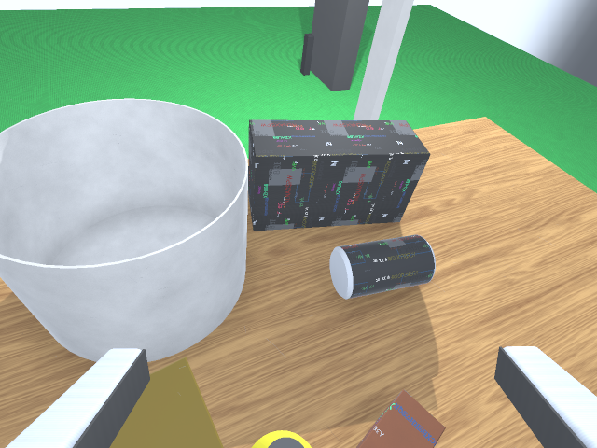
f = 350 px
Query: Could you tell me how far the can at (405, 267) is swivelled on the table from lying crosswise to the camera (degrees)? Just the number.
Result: 16
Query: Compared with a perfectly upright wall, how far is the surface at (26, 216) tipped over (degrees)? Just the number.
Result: 1
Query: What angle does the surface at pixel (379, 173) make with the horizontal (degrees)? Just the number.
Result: 90
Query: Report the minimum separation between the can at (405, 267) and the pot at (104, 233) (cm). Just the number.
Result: 10.9
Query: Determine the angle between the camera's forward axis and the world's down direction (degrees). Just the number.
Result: 44
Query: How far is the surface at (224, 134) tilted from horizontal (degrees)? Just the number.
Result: 90
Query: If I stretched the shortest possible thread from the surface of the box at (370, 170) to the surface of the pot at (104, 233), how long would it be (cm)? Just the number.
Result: 2.6
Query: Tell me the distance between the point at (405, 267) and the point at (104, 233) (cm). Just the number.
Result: 40.3
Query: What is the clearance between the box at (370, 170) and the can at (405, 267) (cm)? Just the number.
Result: 6.6
